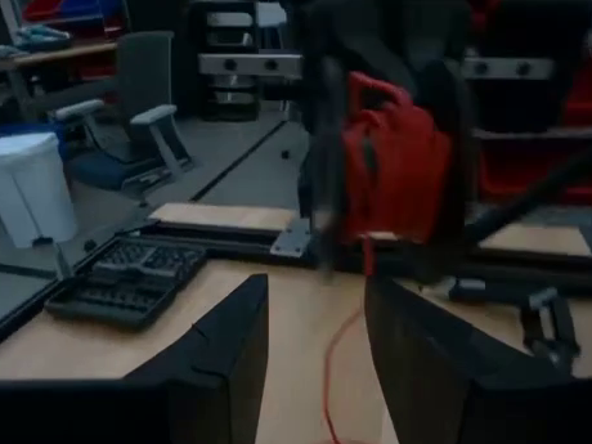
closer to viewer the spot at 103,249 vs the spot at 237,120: The spot at 237,120.
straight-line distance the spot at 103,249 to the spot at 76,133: 2376 mm.
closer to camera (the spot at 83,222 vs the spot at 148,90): The spot at 148,90.
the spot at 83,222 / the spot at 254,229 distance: 2295 mm.
